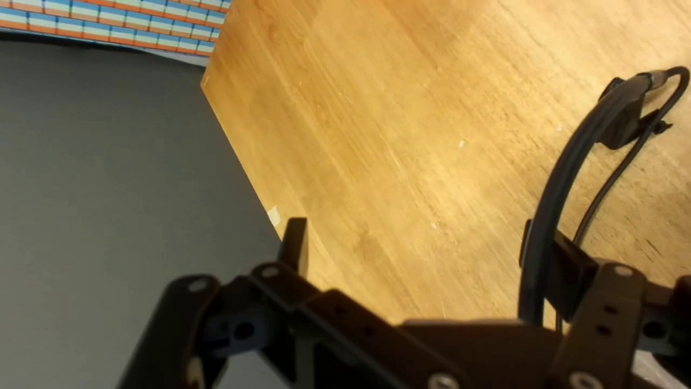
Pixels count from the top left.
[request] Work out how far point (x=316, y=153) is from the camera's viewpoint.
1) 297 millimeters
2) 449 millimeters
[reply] 2
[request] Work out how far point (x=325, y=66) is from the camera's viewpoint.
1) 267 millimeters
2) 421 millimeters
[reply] 2
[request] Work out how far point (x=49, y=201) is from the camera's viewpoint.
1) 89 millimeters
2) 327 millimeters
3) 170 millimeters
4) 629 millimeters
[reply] 4
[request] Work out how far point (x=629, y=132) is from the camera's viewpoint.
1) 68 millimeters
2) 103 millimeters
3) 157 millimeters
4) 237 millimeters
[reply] 4
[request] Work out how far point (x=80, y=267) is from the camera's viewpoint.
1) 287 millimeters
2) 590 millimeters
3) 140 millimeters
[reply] 2
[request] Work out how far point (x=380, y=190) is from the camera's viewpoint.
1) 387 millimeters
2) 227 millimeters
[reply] 1
